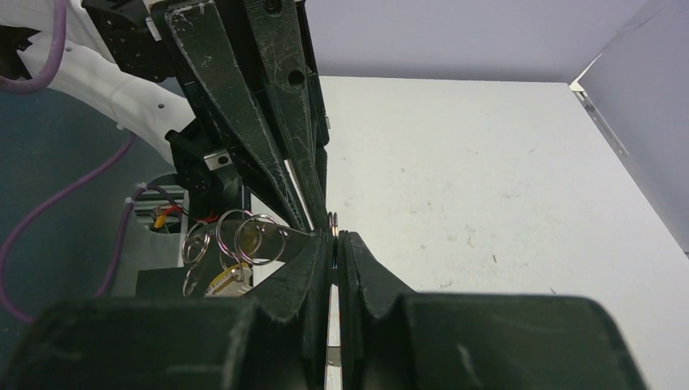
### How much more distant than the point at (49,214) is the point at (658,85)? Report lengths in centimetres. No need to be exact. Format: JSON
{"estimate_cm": 21}

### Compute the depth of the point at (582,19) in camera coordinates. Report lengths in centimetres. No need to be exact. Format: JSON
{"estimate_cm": 68}

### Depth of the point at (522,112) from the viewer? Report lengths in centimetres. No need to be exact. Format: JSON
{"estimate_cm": 72}

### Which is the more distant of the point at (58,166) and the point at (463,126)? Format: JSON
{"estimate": "point at (463,126)"}

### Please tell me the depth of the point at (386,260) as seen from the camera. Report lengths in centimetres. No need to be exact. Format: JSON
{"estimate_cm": 49}

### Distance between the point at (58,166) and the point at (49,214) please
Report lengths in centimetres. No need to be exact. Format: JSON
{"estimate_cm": 8}

